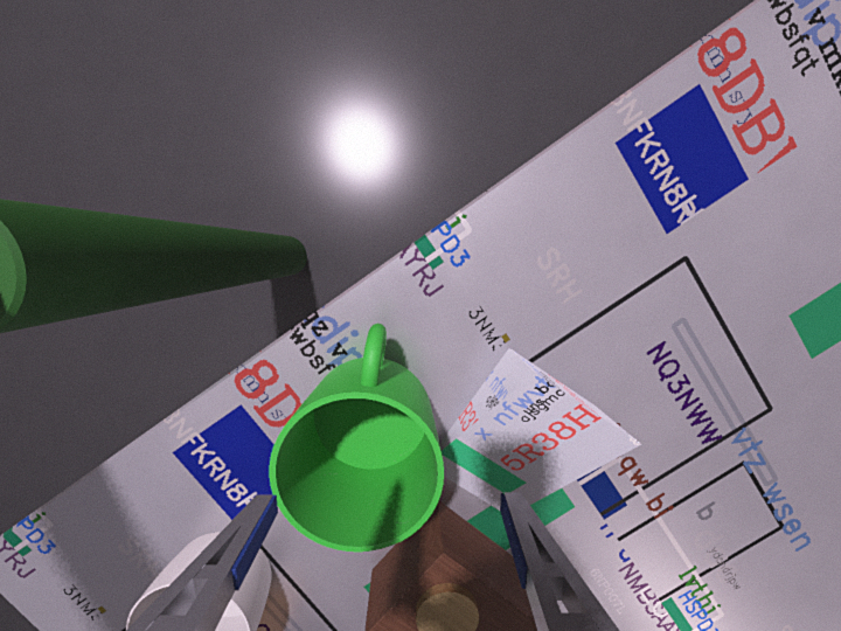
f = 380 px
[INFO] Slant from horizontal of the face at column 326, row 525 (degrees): 89
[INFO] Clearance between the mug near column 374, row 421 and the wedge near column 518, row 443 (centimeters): 1.0
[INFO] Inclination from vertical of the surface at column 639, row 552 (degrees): 90
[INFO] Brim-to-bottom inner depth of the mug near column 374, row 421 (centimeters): 7.2
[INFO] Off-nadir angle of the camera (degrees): 10
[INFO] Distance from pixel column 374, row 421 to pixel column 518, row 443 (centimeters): 9.9
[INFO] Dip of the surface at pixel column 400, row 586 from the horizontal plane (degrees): 90
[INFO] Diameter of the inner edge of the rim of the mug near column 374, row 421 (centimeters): 8.5
